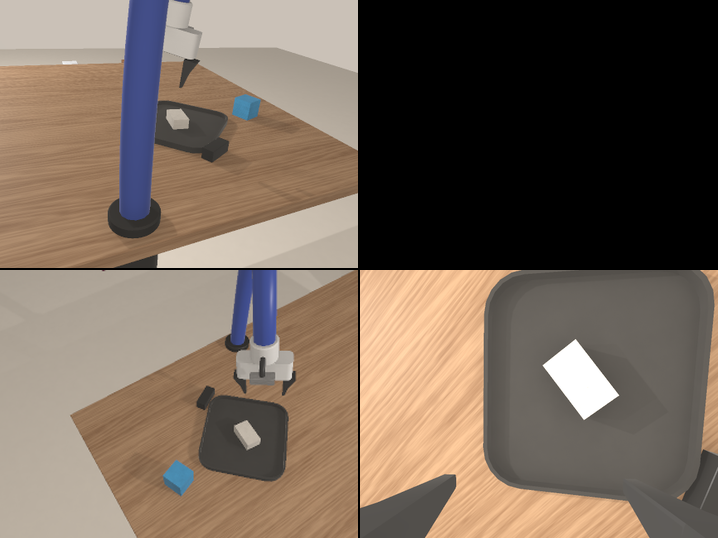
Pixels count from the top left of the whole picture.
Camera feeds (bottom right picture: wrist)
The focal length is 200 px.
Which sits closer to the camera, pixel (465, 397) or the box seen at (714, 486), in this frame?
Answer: box seen at (714, 486)
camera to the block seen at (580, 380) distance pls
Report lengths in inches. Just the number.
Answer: 8
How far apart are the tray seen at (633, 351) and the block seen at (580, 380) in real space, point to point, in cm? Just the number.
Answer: 8
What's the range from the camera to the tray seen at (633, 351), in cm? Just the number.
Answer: 23
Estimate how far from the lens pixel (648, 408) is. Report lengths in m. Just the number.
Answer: 0.23
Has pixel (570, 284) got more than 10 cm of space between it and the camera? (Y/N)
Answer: Y
